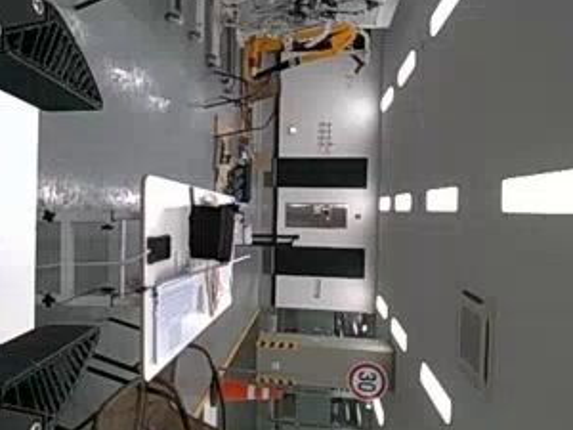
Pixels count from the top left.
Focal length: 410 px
the spot at x=172, y=327 camera range (metres)	1.33
depth at the spot at x=466, y=77 (metres)	4.64
the spot at x=310, y=367 camera distance (metres)	7.88
the spot at x=472, y=279 observed depth (metres)	4.29
Euclidean distance the spot at x=197, y=117 to the spot at x=310, y=367 (metres)	5.67
depth at the spot at x=459, y=218 (metres)	4.72
